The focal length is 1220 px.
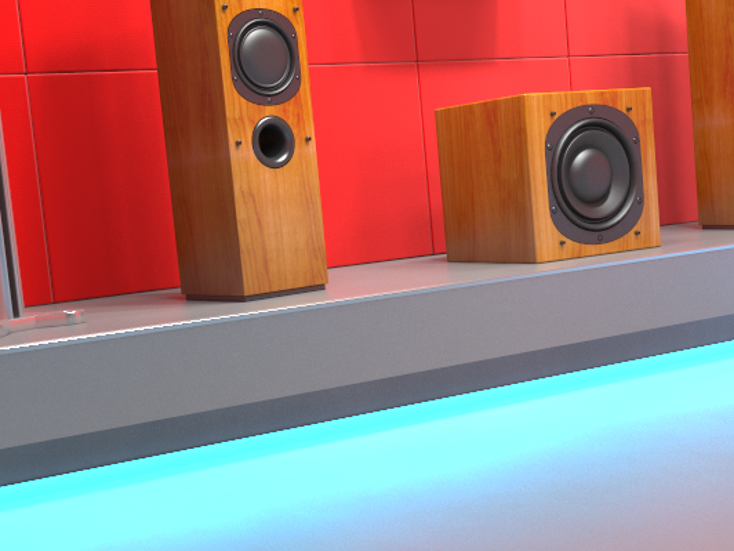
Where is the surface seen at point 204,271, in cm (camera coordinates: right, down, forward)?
(-32, -1, 242)

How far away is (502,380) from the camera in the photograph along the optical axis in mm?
2597

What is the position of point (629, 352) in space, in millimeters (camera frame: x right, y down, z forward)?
(600, 176, 2772)

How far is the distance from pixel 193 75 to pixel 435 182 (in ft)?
3.26

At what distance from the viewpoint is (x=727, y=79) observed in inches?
122

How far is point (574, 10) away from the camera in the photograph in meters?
3.42

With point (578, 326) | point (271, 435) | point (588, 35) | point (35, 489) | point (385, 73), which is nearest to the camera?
point (35, 489)

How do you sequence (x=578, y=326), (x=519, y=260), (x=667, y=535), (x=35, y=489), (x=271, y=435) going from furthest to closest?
(x=519, y=260) > (x=578, y=326) > (x=271, y=435) > (x=35, y=489) > (x=667, y=535)

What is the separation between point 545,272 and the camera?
239cm

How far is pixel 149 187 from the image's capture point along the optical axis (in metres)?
2.82

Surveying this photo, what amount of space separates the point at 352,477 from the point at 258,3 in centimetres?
95

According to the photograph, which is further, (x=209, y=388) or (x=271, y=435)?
(x=271, y=435)

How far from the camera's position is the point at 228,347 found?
2065 millimetres

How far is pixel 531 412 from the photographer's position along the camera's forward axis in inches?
90.0

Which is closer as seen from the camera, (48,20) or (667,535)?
(667,535)

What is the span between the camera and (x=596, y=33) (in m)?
3.46

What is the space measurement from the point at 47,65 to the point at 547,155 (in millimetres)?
1100

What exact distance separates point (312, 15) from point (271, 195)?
0.81 m

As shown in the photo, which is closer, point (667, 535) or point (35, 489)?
point (667, 535)

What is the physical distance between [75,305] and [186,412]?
0.68 m

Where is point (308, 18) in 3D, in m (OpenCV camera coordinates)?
(-0.14, -0.62, 3.01)

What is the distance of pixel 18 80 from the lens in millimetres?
2669

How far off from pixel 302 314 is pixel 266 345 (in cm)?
9
